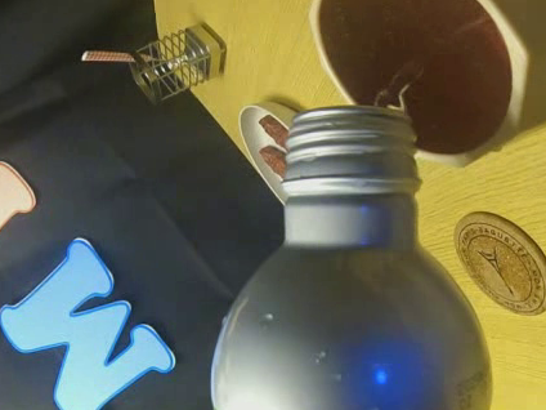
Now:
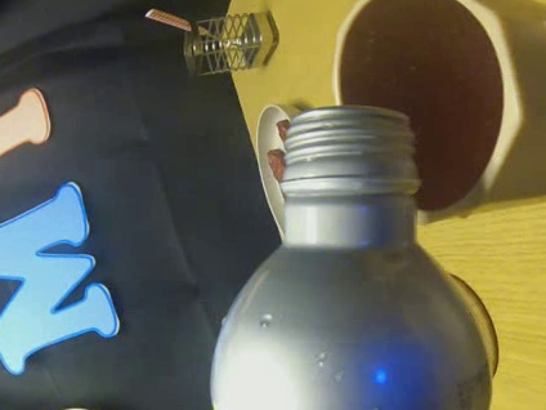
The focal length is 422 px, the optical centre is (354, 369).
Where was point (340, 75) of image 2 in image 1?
[326, 54]
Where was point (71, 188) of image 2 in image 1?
[80, 244]
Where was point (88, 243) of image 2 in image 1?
[116, 290]
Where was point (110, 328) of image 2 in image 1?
[166, 363]
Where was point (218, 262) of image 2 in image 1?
[249, 270]
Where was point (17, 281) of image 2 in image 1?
[62, 347]
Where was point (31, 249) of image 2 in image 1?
[64, 312]
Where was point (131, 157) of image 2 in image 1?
[125, 198]
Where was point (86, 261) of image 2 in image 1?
[122, 307]
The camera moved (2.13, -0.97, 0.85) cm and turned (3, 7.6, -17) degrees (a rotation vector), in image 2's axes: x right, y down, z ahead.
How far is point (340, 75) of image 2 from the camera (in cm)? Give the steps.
Same point in image 1: (326, 54)
Lens distortion: too large to triangulate
Depth by eye ≈ 11.9 cm
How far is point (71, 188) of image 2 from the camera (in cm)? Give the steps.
Same point in image 1: (80, 244)
Lens distortion: too large to triangulate
Depth by eye ≈ 61.4 cm
